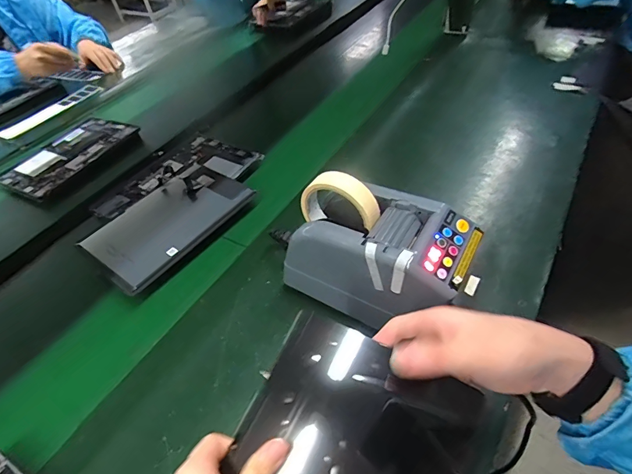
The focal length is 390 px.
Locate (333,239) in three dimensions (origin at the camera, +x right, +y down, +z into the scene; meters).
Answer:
(0.019, 0.003, 0.426)

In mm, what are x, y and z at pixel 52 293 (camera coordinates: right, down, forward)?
(-401, 86, 593)

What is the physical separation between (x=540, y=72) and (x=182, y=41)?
43.30 inches

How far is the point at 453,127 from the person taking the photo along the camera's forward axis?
795 mm

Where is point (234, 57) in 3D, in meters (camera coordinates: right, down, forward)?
(-0.286, -0.629, 1.388)

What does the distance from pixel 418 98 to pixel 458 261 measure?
56.1 centimetres

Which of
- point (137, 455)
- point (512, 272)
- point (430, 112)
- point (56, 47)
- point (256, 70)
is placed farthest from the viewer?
point (256, 70)

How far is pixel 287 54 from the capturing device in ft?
4.54

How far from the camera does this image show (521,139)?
74.8 centimetres

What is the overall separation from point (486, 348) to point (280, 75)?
134.6cm

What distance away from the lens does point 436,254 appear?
398 millimetres

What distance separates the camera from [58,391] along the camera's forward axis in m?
0.46

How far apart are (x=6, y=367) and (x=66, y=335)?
0.250 feet

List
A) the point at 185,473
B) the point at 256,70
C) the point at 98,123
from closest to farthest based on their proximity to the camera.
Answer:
the point at 185,473 < the point at 98,123 < the point at 256,70

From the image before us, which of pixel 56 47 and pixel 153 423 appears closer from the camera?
pixel 153 423

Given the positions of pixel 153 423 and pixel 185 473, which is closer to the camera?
pixel 185 473

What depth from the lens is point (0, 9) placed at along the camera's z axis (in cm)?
115.6

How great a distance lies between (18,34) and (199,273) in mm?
1191

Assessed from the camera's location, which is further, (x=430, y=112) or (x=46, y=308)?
(x=430, y=112)

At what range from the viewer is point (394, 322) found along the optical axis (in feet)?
1.13

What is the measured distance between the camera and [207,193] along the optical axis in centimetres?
66.3

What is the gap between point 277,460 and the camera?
0.30 metres

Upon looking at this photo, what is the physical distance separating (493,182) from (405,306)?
35.6 cm
